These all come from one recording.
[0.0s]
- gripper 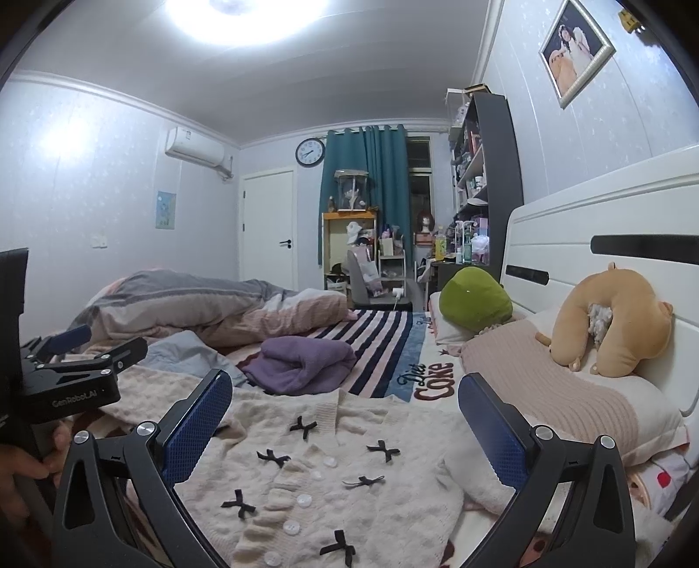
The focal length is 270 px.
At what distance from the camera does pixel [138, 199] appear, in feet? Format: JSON {"result_ft": 6.8}
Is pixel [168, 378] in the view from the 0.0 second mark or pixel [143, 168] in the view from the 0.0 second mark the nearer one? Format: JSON {"result": "pixel [168, 378] in the view from the 0.0 second mark"}
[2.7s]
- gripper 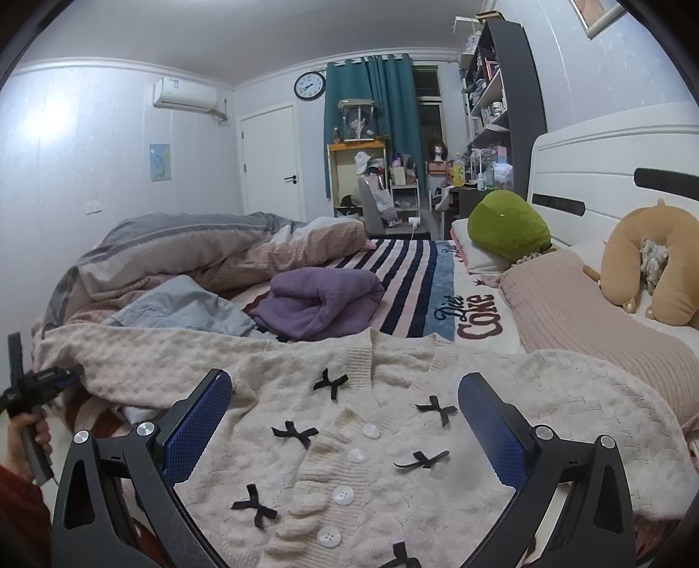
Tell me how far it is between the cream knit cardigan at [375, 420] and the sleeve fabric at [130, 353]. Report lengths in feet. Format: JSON {"result_ft": 1.4}
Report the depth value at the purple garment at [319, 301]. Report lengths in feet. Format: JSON {"result_ft": 2.0}
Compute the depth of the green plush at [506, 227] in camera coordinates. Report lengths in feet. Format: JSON {"result_ft": 2.5}
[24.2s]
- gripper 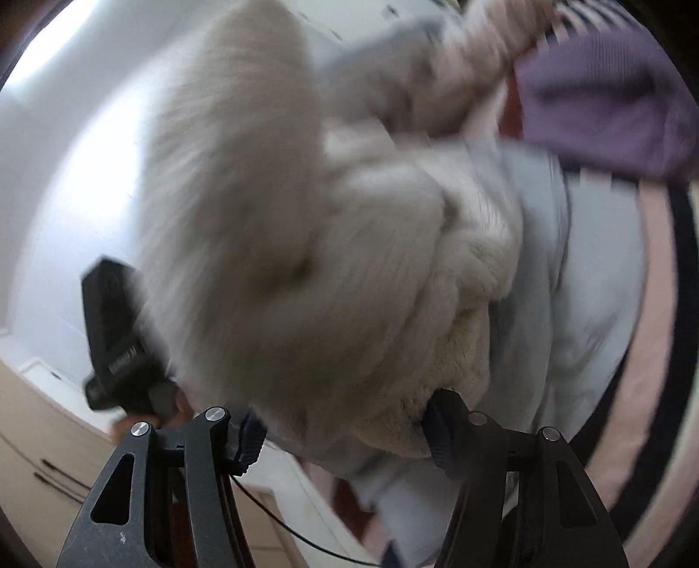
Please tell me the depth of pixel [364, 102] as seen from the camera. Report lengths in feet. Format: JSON {"result_ft": 1.1}
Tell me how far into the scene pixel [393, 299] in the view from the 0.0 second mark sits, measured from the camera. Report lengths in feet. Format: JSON {"result_ft": 7.3}
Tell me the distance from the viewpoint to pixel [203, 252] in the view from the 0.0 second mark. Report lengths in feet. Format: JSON {"result_ft": 10.4}
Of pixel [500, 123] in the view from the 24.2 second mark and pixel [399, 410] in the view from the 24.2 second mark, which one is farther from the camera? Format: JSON {"result": "pixel [500, 123] in the view from the 24.2 second mark"}
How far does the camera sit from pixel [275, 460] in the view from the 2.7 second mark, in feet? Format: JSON {"result_ft": 0.9}
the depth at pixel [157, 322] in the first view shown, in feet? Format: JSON {"result_ft": 2.1}
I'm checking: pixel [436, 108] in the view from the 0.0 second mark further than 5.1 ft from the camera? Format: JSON {"result": true}
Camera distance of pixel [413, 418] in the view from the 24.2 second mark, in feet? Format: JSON {"result_ft": 0.3}
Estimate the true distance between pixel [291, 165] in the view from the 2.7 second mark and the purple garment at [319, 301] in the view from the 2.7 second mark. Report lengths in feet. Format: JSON {"result_ft": 10.5}
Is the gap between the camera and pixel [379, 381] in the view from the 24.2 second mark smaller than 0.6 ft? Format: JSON {"result": true}
